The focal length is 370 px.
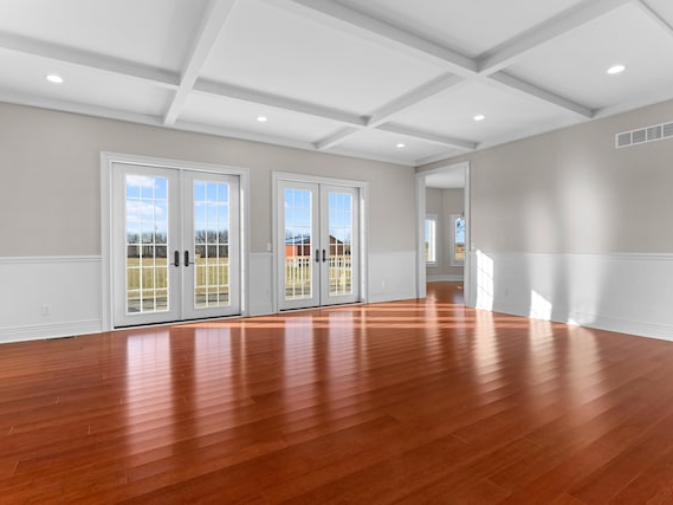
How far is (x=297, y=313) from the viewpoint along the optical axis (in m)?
6.16

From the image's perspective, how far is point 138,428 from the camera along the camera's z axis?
7.44ft

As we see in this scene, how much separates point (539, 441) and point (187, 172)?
5.29m

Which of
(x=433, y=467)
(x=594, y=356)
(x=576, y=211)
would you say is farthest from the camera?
(x=576, y=211)

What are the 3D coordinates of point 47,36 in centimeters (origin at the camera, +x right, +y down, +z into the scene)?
(-245, -184, 317)

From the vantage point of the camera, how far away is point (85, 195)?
4.77m

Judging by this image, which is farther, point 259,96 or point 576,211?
point 576,211

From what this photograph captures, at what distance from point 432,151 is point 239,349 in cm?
516

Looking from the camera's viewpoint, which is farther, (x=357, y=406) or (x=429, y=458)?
(x=357, y=406)

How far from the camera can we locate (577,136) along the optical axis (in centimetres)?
523

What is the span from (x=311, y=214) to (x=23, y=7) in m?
4.51

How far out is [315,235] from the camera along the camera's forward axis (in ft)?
22.1

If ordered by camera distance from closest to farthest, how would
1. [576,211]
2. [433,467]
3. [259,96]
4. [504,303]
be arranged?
[433,467], [259,96], [576,211], [504,303]

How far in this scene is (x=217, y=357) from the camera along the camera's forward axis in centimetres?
372

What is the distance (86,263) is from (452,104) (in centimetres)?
508

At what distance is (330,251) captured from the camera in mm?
6968

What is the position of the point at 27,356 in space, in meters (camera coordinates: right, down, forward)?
(-3.14, 1.06, 3.79)

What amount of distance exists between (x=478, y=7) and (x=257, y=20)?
171 cm

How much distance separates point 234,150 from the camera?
584cm

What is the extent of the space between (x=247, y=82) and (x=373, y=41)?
1613mm

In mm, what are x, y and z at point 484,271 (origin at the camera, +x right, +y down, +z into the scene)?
(2631, 337, 6673)

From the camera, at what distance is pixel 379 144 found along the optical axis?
21.5ft
